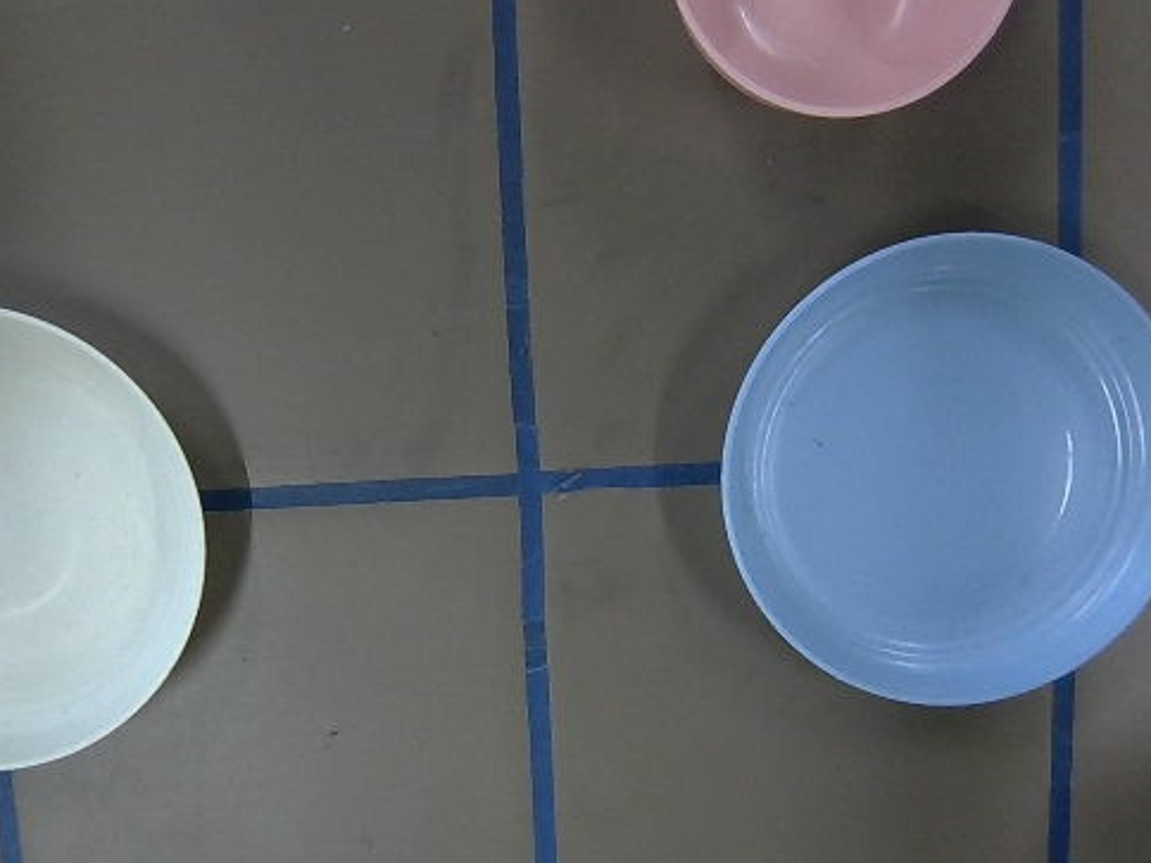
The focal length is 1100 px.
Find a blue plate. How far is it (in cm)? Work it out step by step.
Pixel: (959, 467)
Edge pixels: (787, 641), (1131, 297)
Size in the image = √((1131 − 787)² + (641 − 297)²) = 486 px
Physical size ≈ 20.2 cm
Distance = focal length × physical size ÷ size in the image = 1100 × 20.2 ÷ 486 = 45.7 cm
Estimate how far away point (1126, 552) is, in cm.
48.1
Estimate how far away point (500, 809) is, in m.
0.508
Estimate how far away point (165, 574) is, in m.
0.478
